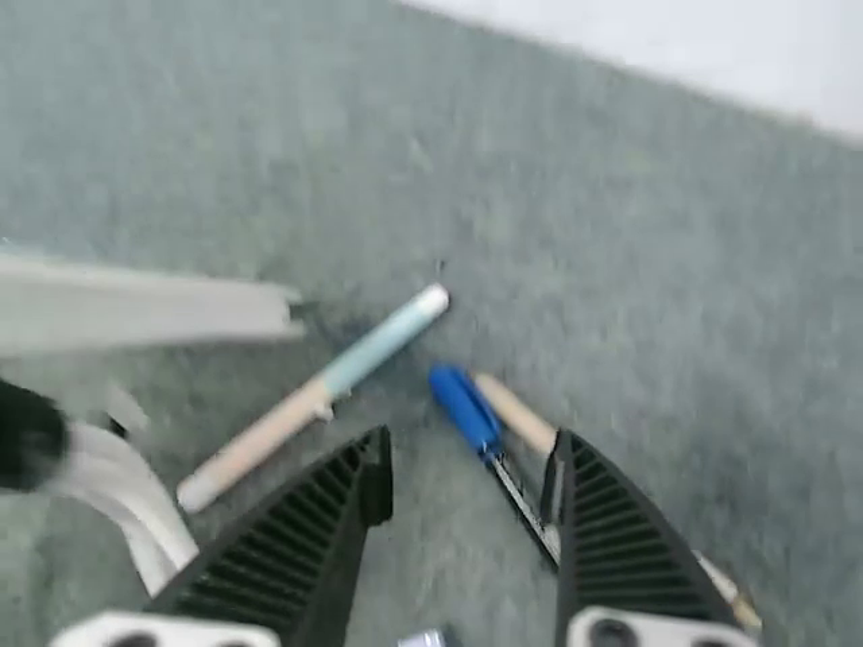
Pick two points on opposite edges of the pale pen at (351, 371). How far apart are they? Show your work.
Actual size: about 14.5 cm
Endpoints: (183, 505), (449, 294)
Apparent size = sqrt((449 - 183)^2 + (505 - 294)^2) = 340 px
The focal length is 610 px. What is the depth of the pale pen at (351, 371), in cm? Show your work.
Distance from the camera = focal length * actual size / apparent size = 610 * 14.5 / 340 = 26.0 cm
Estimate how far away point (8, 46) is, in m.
0.392
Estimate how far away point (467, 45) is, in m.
0.373
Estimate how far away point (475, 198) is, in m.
0.326
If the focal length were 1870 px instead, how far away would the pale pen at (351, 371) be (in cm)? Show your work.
Distance from the camera = focal length * actual size / apparent size = 1870 * 14.5 / 340 = 79.8 cm
